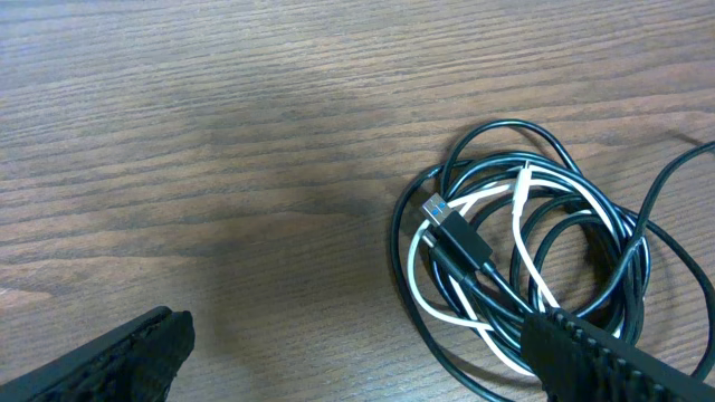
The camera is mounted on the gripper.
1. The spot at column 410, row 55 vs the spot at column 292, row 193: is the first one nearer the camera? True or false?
False
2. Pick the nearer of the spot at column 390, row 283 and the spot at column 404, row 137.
The spot at column 390, row 283
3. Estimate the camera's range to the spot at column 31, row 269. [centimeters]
~19 cm
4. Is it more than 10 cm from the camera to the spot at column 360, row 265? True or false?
True
